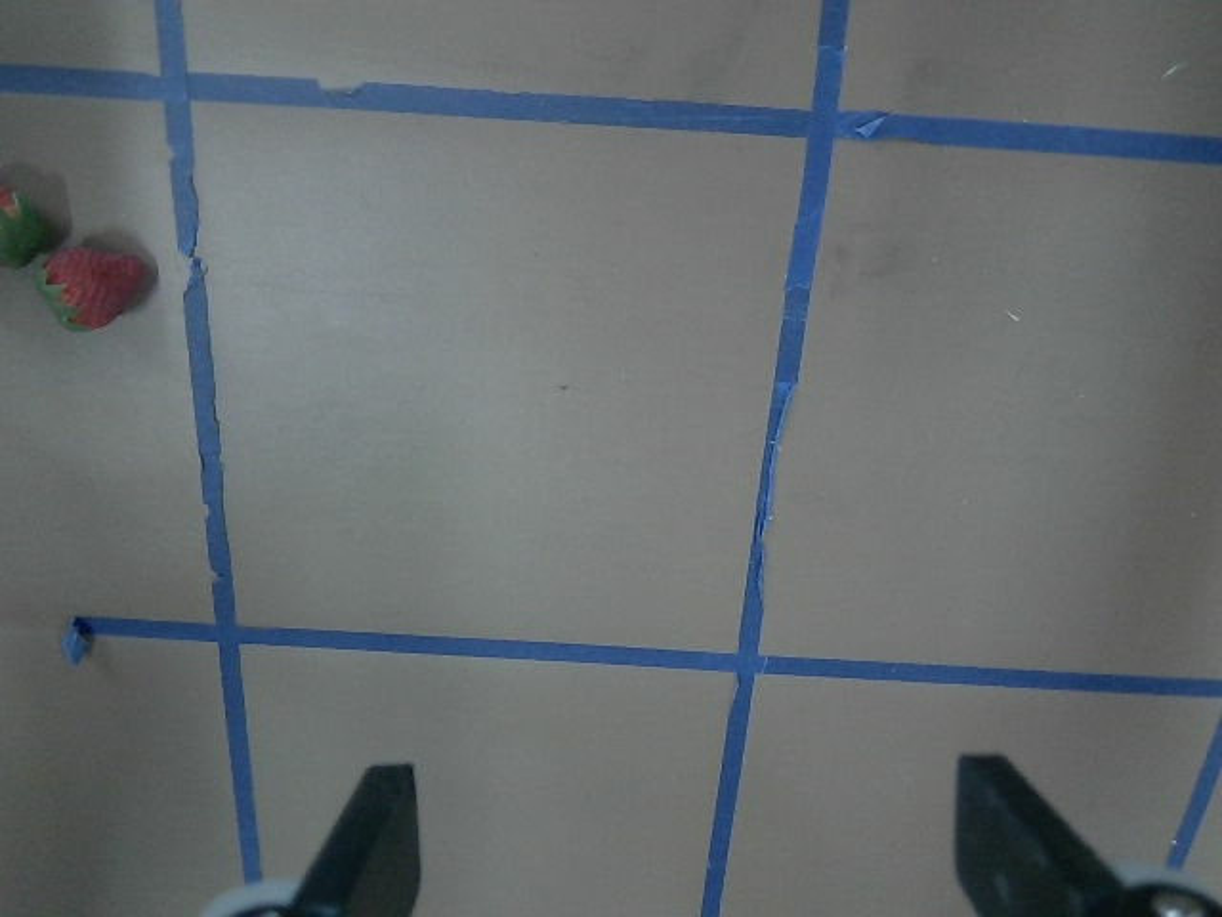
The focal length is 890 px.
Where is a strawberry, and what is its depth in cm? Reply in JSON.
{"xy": [90, 285], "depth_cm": 33.8}
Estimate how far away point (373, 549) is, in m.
0.40
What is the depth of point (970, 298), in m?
0.36
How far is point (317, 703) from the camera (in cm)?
42.9
